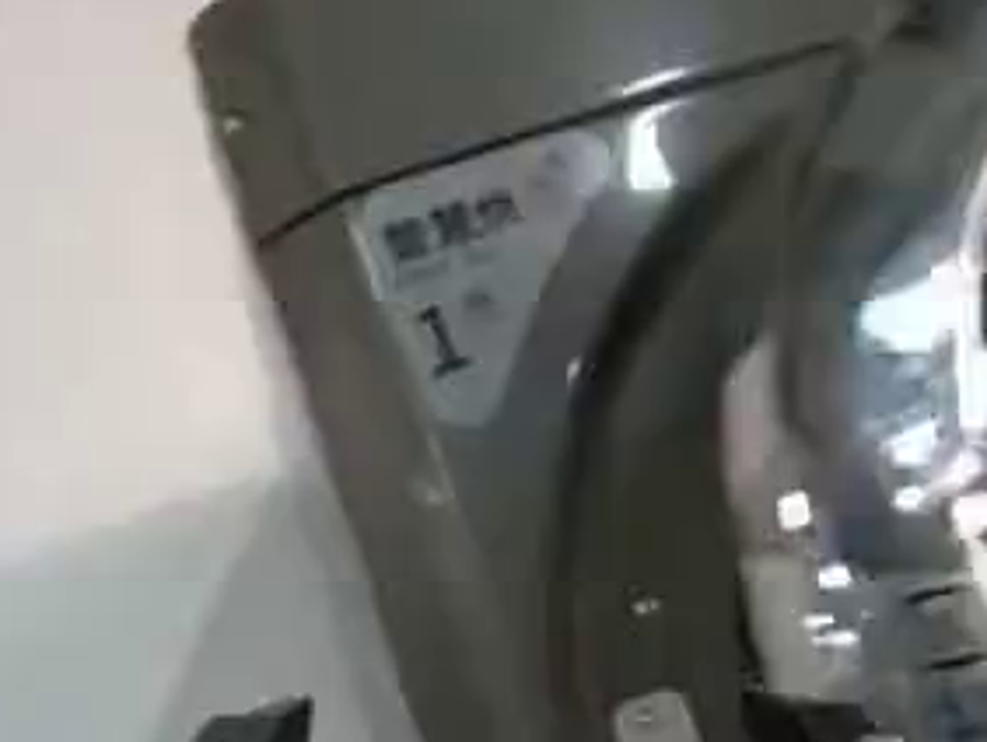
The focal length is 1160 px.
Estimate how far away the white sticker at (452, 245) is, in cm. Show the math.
Actual size ≈ 9.0 cm
Edge pixels: (364, 201), (542, 290)
Size in pixels = √((542 − 364)² + (290 − 201)²) = 199 px
Distance = focal length × actual size / size in pixels = 1160 × 9.0 / 199 = 52.5 cm
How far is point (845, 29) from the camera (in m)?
0.592
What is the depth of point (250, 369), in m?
1.302
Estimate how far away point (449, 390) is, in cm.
50.0
